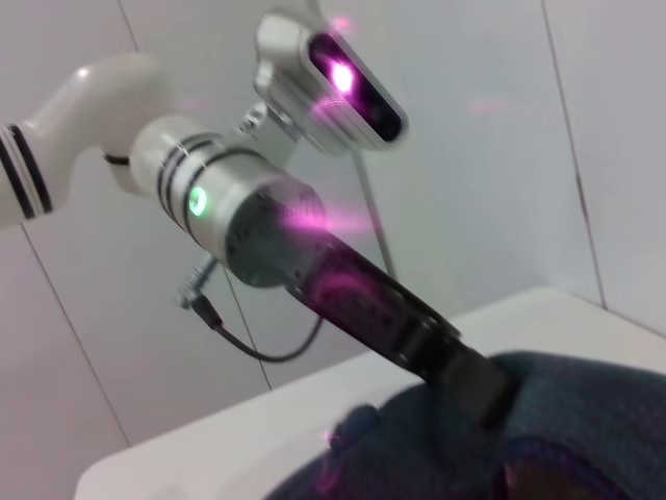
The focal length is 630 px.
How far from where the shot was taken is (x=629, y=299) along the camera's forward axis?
0.613 metres

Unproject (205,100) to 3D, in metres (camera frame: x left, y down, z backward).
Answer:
(0.275, -0.310, -1.292)

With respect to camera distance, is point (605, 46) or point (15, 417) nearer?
point (605, 46)

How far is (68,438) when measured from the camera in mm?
1474

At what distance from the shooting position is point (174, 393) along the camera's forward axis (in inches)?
58.17

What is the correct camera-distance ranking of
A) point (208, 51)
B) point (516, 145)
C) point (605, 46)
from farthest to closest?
point (208, 51) → point (516, 145) → point (605, 46)

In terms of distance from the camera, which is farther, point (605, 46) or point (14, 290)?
point (14, 290)

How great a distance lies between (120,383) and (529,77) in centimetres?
117.9

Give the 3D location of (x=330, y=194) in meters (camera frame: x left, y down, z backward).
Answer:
(0.022, -0.127, -1.384)

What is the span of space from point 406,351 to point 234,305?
120.2cm

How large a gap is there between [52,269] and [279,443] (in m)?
0.899

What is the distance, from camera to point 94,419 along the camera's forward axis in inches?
57.76

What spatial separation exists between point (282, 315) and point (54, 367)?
0.514 meters

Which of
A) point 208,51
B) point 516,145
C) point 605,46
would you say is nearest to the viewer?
point 605,46

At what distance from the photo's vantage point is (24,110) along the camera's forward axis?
124.3cm

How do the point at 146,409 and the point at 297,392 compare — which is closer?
the point at 297,392

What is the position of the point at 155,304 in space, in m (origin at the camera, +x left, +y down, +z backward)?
(0.410, 0.117, -1.403)

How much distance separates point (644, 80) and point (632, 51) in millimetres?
23

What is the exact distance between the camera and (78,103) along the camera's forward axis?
1.219 feet

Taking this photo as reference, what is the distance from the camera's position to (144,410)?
147.9 centimetres

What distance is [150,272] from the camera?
138.0 cm

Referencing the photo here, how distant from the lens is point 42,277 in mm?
1348

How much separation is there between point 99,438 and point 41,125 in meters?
1.284
